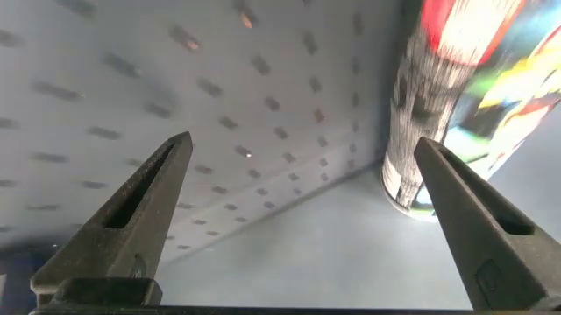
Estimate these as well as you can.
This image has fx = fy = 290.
If I'm looking through this camera, how far away is the point at (367, 38)?
[a] 76 millimeters
[b] 139 millimeters
[c] 255 millimeters
[d] 41 millimeters
[b]

Range to the back can at (443, 96)?
[a] 24 millimeters
[b] 118 millimeters
[c] 261 millimeters
[d] 54 millimeters
[b]

From the camera's viewpoint, is the point at (36, 241) closer in than the point at (108, 32)?
[a] Yes
[b] No
[b]

Depth-wise, the point at (78, 138) or the point at (217, 274): which comes first?
[a] the point at (78, 138)
[b] the point at (217, 274)
[a]

Kindly provide the distance between the back can at (443, 96) and the point at (78, 138).
[a] 238 millimeters
[b] 151 millimeters
[b]

What is the distance between the point at (36, 241) and the point at (217, 274), measured point to point?
[a] 114 millimeters
[b] 213 millimeters
[c] 33 millimeters
[d] 62 millimeters
[a]

Compute the depth of the point at (396, 178) in camera coordinates.
[a] 193 millimeters
[b] 98 millimeters
[a]

How much distance separates the camera from the point at (399, 197)?
[a] 59 millimeters
[b] 32 millimeters
[c] 206 millimeters
[d] 111 millimeters
[c]

